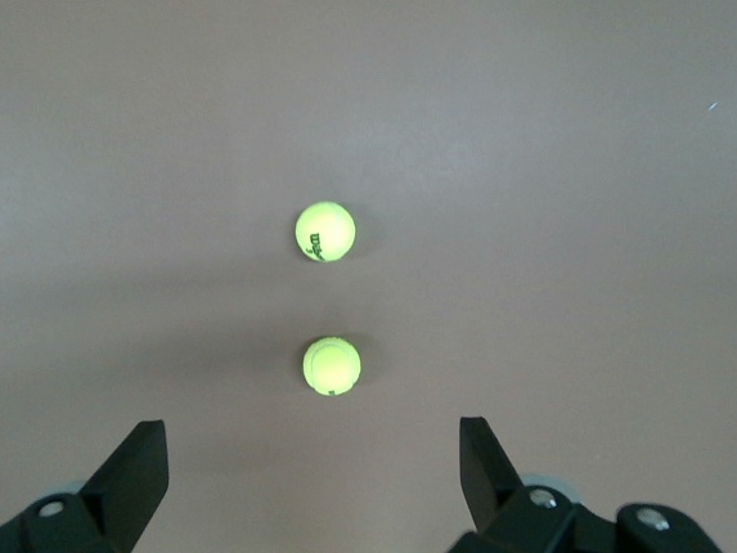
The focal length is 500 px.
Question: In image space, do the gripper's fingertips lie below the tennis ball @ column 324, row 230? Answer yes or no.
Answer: Yes.

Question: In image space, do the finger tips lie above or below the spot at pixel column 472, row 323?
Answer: Below.

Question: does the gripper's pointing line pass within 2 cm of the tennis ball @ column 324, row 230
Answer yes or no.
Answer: No.

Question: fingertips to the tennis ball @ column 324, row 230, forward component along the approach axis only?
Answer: 38.5 cm.

